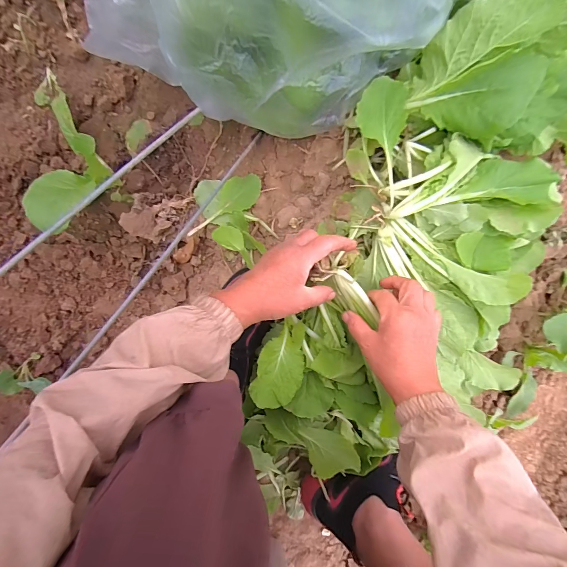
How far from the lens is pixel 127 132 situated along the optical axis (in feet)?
1.625

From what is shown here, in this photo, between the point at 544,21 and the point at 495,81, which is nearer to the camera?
the point at 544,21

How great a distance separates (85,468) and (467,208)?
1.499 feet

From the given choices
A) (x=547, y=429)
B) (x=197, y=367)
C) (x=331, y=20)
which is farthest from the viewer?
(x=547, y=429)

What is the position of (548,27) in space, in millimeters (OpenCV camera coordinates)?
(270, -261, 317)

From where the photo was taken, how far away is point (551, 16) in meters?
0.305

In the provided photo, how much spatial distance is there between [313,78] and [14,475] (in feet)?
1.328

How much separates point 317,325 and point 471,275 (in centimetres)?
20.5

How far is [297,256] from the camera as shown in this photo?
33.1cm

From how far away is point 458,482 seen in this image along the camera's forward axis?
0.243 metres

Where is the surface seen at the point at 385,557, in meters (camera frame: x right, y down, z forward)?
(0.131, 0.352, 0.399)

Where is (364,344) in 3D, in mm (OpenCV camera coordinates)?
(90, 68, 346)

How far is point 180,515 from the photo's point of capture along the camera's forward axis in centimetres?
17.3

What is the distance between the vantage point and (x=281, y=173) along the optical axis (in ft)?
1.619

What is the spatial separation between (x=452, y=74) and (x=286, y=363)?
1.277 ft

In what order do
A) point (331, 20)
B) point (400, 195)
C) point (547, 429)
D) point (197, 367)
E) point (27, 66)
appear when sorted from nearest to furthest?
point (331, 20) → point (197, 367) → point (400, 195) → point (27, 66) → point (547, 429)

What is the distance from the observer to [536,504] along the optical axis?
0.241m

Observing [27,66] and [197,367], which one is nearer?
[197,367]

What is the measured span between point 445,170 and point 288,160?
0.745 ft

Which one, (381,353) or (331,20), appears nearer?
(331,20)

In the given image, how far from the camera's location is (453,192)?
39.3 centimetres

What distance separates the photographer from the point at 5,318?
55.6 cm

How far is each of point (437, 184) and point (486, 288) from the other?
0.463 feet
